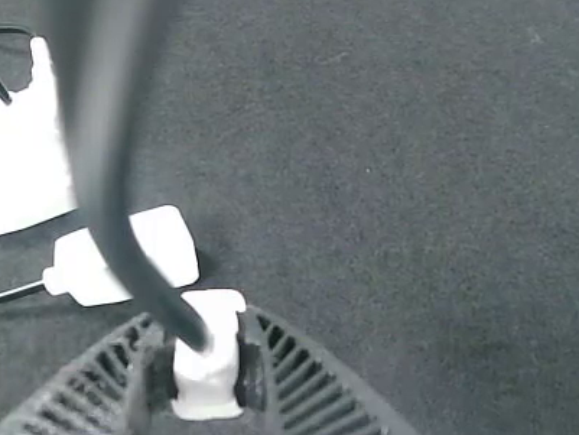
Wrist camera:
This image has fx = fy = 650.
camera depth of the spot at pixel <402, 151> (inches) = 10.4
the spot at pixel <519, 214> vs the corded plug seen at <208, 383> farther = spot at pixel <519, 214>
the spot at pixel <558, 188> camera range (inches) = 9.9
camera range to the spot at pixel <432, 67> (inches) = 11.0
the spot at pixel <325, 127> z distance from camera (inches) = 10.6
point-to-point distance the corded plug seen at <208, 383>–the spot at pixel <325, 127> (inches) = 6.7
